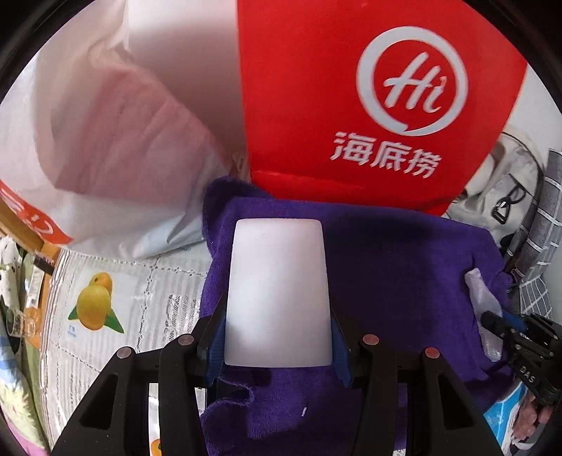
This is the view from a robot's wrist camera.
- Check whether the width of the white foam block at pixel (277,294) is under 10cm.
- Yep.
